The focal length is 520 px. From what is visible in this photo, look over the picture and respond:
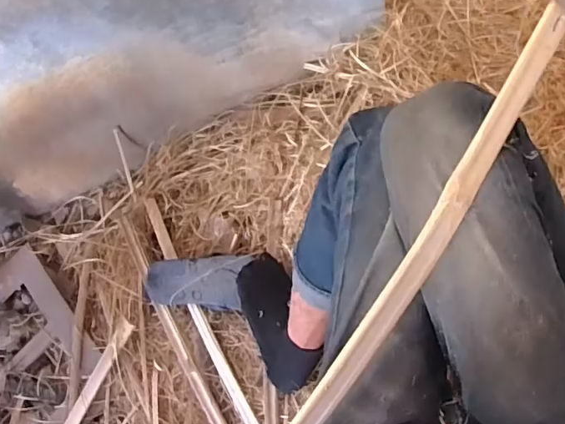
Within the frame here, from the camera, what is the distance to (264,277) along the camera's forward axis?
0.895 meters

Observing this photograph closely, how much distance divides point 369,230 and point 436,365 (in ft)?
0.516

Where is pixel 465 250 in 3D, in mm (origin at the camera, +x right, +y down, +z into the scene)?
(148, 34, 406)

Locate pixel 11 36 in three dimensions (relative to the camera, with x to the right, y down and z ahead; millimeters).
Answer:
(-455, -246, 720)

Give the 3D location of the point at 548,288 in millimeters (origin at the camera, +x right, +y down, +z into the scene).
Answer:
(227, 75, 409)

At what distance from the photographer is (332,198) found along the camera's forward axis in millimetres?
592

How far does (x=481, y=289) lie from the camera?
0.405 m

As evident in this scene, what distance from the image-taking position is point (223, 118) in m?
1.053

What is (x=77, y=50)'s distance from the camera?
802 millimetres

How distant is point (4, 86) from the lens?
0.804 m

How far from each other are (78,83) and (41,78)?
7.5cm

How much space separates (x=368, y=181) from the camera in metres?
0.537

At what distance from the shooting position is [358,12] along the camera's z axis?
2.984 ft

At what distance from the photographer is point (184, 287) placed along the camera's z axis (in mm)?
936
